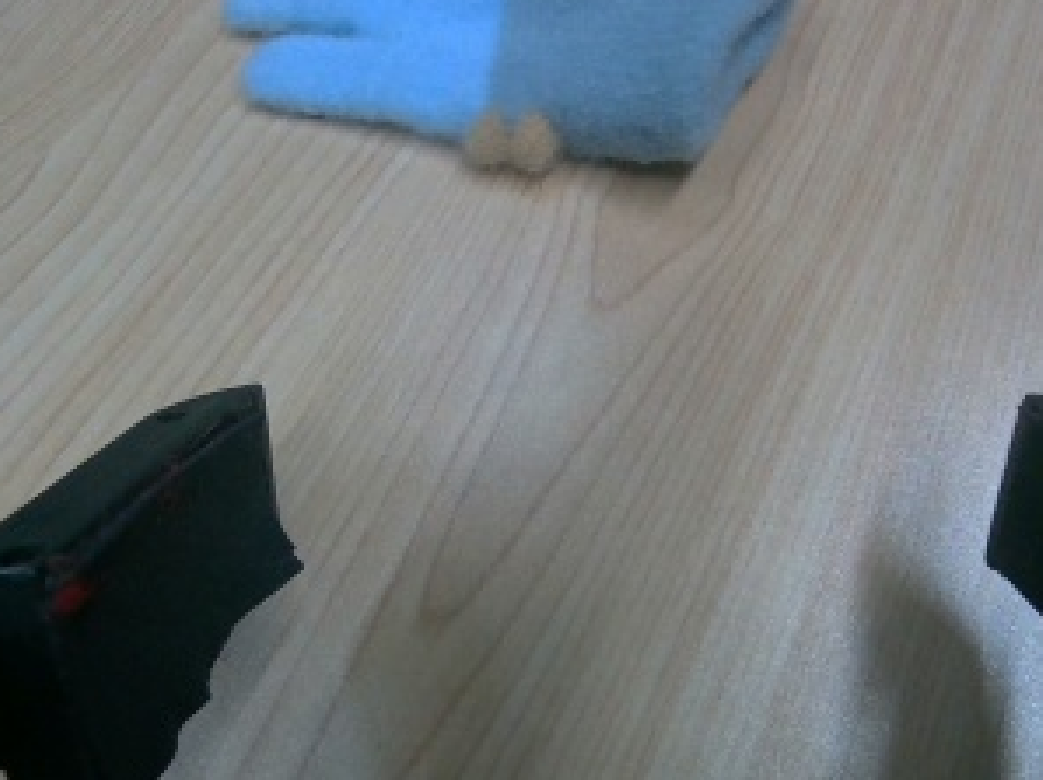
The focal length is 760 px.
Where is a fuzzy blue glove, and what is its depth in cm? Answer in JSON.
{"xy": [530, 68], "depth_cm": 14.7}
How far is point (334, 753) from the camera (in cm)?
10.1
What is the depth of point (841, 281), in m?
0.131
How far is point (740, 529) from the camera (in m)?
0.111
